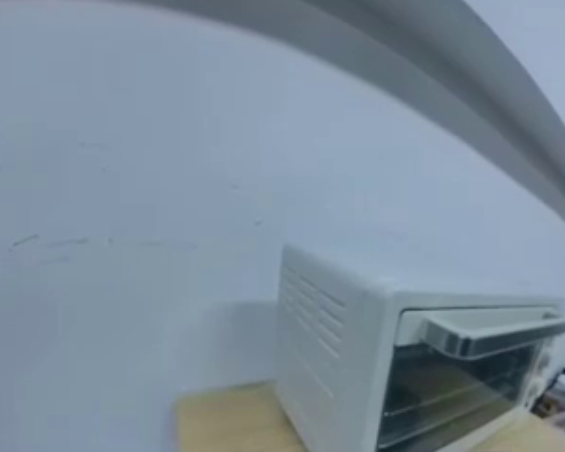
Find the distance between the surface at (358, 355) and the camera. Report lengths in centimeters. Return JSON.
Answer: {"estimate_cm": 23.4}
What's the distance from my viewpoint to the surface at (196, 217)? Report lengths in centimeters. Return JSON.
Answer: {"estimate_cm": 51.0}
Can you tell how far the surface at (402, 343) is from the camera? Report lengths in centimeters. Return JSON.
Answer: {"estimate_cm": 21.2}
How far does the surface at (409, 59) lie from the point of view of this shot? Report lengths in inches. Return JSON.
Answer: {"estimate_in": 24.4}
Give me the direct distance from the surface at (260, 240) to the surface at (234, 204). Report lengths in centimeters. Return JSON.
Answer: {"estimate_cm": 7.5}
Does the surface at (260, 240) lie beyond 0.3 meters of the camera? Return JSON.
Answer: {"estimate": true}
